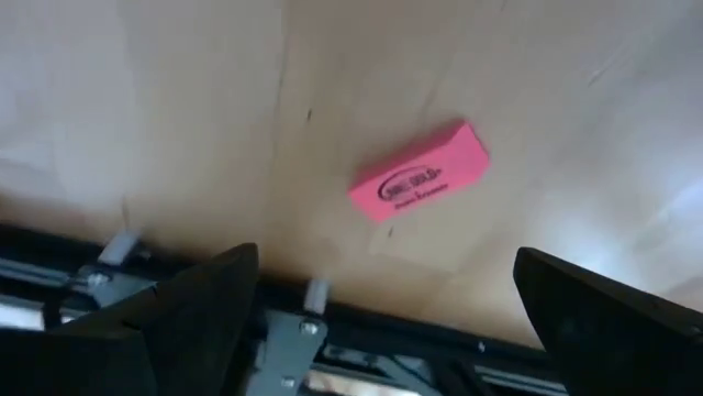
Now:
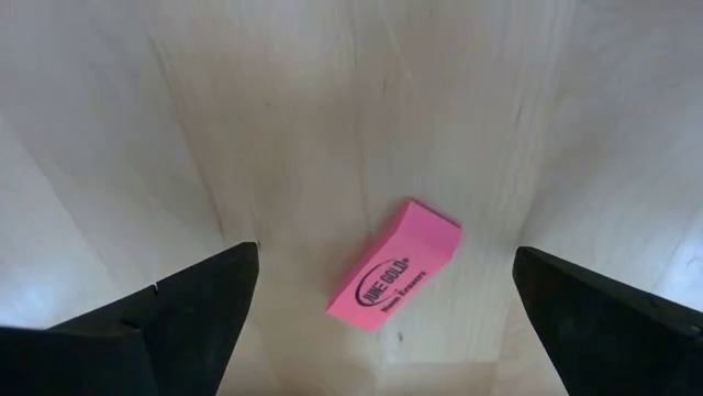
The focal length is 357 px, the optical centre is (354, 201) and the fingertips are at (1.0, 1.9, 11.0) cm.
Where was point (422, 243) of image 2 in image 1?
[460, 161]
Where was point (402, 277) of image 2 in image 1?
[427, 184]
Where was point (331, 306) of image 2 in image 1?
[351, 191]
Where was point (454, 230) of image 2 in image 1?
[484, 156]
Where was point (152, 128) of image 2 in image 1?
out of view
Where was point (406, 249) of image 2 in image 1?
[445, 162]
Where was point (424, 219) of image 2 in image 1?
[470, 141]
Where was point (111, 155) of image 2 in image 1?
out of view
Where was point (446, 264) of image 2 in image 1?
[468, 183]
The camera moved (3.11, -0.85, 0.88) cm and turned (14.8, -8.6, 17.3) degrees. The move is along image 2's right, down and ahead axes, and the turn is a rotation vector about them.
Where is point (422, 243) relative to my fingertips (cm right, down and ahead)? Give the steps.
In image 1: (460, 161)
Lens distortion: small
Without the rotation = (460, 161) rotated by (-14.8, 8.6, -17.3) degrees = (516, 213)
Disparity in x = 516 - 422 = 94 px
Pixels from centre = 516 - 354 = 162 px
Depth = (focal length * move right - pixels from centre * move ahead) / disparity = (357 * 3.11 - 162 * 0.88) / 94 = (1110.27 - 142.56) / 94 = 967.71 / 94 = 10.3 cm
Right of the camera = (x - centre x) * depth / focal length = (422 - 354) * 10.3 / 357 = 2.0 cm
Down from the camera = (y - centre y) * depth / focal length = (243 - 201) * 10.3 / 357 = 1.2 cm
Offset = (right, down, depth) - fingertips = (2.0, 1.2, 10.3) - (1.0, 1.9, 11.0) = (1.0, -0.7, -0.7) cm
If I closed now, would that point be between the fingertips? yes
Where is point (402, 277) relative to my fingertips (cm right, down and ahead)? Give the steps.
In image 1: (427, 184)
Lens distortion: small
Without the rotation = (427, 184) rotated by (-14.8, 8.6, -17.3) degrees = (491, 246)
Disparity in x = 491 - 402 = 89 px
Pixels from centre = 491 - 354 = 137 px
Depth = (focal length * move right - pixels from centre * move ahead) / disparity = (357 * 3.11 - 137 * 0.88) / 89 = (1110.27 - 120.56) / 89 = 989.71 / 89 = 11.1 cm
Right of the camera = (x - centre x) * depth / focal length = (402 - 354) * 11.1 / 357 = 1.5 cm
Down from the camera = (y - centre y) * depth / focal length = (277 - 201) * 11.1 / 357 = 2.4 cm
Offset = (right, down, depth) - fingertips = (1.5, 2.4, 11.1) - (1.0, 1.9, 11.0) = (0.5, 0.5, 0.1) cm
If I closed now, would that point be between the fingertips? yes
